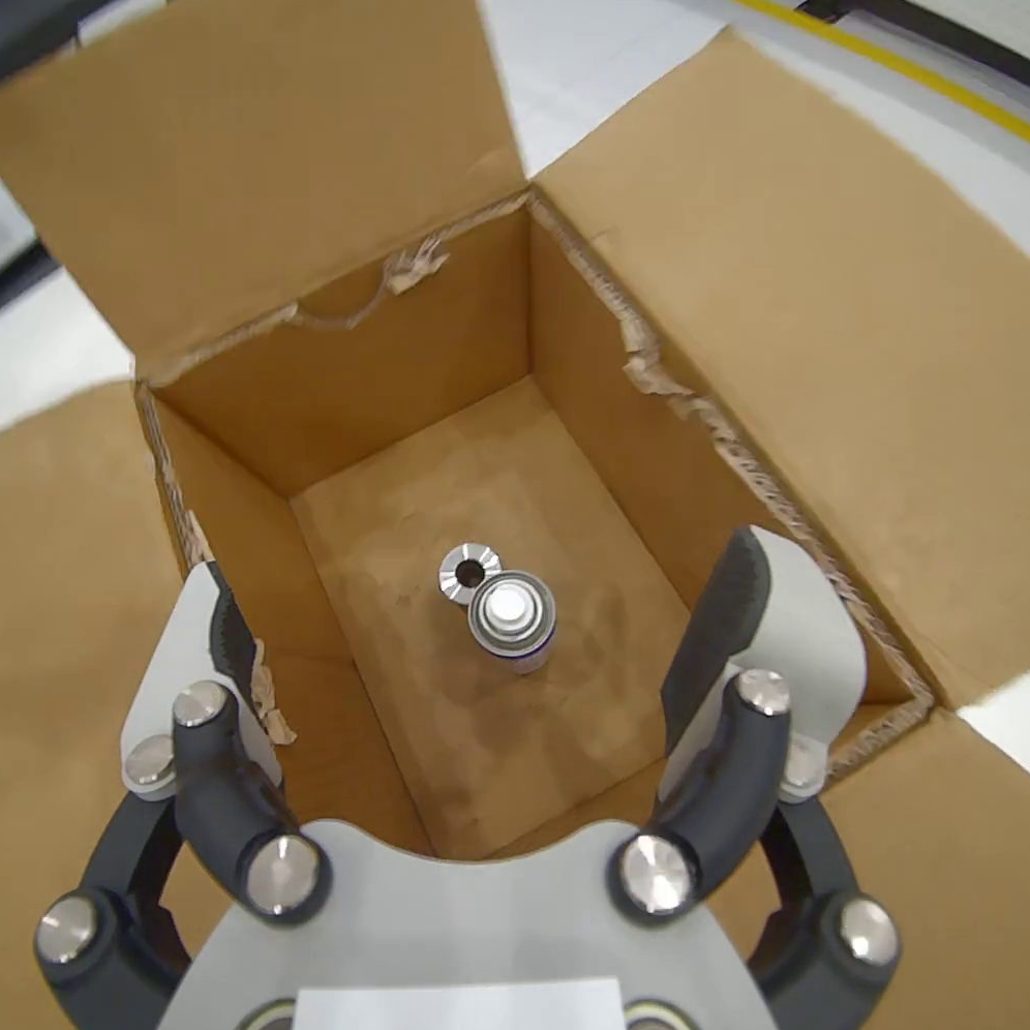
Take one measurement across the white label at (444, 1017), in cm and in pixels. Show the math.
Actual size ~ 3.4 cm
Endpoints: (294, 1017), (624, 1017)
Apparent size = 624 - 294 = 330 px
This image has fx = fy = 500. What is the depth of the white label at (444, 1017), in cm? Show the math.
Distance = focal length * actual size / apparent size = 500 * 3.4 / 330 = 5.2 cm
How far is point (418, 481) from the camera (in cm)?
38.8
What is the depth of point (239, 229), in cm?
23.1
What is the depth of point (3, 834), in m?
0.18
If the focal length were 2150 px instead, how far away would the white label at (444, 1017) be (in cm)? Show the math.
Distance = focal length * actual size / apparent size = 2150 * 3.4 / 330 = 22.2 cm
